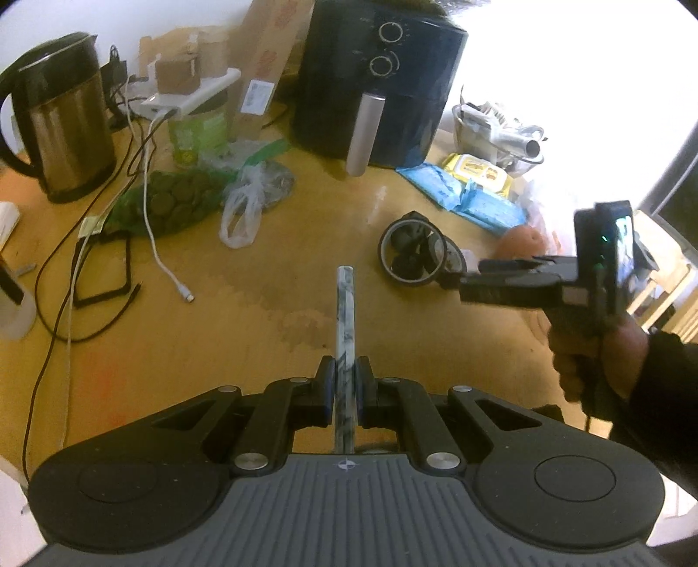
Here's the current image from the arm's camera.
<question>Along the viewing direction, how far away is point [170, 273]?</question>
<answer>About 33.1 cm.</answer>
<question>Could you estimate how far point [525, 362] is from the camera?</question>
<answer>Looks like 37.1 cm.</answer>
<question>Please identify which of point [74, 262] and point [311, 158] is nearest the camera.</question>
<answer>Closer: point [74, 262]</answer>
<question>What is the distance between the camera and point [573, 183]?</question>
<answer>The depth is 46.4 cm.</answer>
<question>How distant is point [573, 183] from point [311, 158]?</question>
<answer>approx 48.1 cm</answer>
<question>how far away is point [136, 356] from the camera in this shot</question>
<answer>I'd say 27.9 cm.</answer>
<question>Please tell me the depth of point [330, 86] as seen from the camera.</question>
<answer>Estimated at 41.3 cm.</answer>
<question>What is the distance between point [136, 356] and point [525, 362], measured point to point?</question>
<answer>Somewhere around 46.0 cm.</answer>
